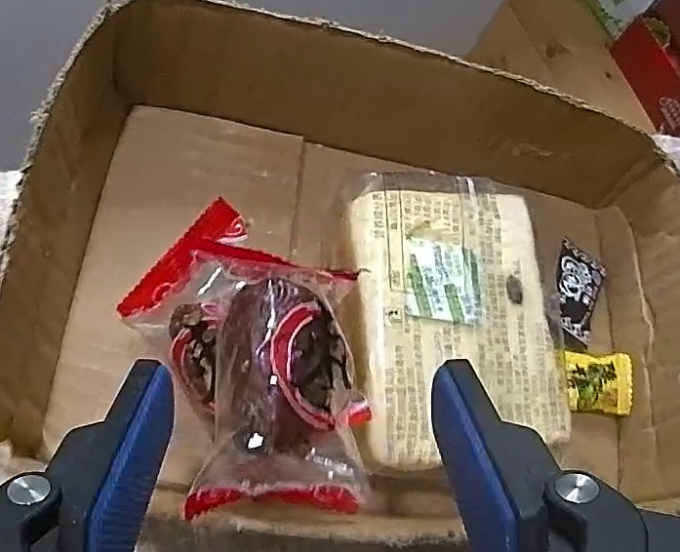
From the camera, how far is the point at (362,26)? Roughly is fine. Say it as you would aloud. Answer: seventy-nine centimetres
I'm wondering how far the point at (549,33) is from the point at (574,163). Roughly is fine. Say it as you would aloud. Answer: sixty-two centimetres
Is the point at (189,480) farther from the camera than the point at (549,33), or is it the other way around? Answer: the point at (549,33)
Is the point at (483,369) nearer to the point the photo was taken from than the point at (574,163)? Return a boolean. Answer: true
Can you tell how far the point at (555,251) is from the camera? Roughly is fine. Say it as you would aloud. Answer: twenty-eight centimetres
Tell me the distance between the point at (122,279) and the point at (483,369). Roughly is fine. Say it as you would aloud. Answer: fourteen centimetres
